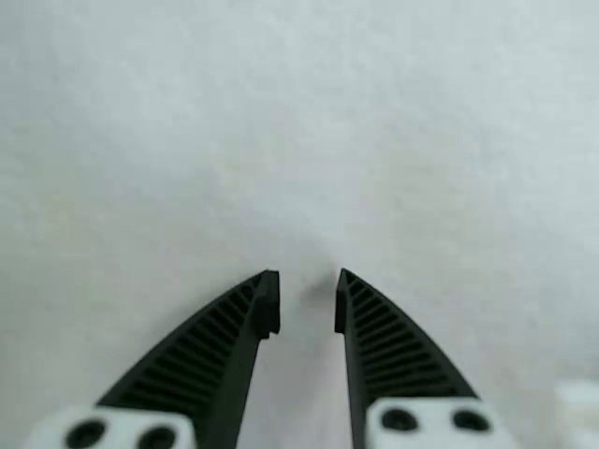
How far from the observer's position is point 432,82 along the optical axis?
0.413 feet

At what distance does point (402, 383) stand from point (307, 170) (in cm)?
6.8

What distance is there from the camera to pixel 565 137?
5.06 inches

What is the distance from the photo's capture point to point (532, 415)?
14.3 centimetres

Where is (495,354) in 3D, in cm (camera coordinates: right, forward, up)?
(6.4, 13.9, -4.3)

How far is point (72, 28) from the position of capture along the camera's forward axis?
0.12 metres

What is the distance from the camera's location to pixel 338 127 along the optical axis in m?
0.13

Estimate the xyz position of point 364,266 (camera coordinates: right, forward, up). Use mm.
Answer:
(21, 134, -14)

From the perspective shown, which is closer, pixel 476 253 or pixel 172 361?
pixel 172 361

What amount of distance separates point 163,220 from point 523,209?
0.11 meters

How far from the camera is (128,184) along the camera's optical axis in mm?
129

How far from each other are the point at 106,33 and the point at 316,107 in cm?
6.4

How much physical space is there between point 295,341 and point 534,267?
0.08 m

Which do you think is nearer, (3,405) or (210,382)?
(210,382)

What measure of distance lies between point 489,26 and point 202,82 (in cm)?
8.5

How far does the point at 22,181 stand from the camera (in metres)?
0.13

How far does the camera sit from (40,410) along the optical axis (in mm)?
139

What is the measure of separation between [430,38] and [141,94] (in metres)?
0.09

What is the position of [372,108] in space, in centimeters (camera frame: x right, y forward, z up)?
(2.2, 12.7, 3.4)

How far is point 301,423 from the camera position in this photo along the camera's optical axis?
5.58 inches
